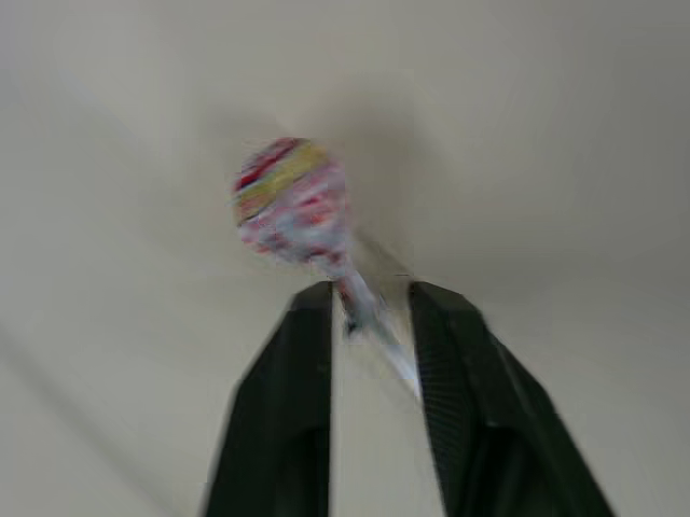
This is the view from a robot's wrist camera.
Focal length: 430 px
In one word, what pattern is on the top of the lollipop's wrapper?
Stripes

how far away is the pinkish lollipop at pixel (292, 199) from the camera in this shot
3.5 inches

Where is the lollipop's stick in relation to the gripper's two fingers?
Between the two fingers

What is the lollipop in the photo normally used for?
It is a sweet treat to be licked or sucked.

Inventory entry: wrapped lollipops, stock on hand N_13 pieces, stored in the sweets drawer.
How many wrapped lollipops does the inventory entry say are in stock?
N_13 pieces

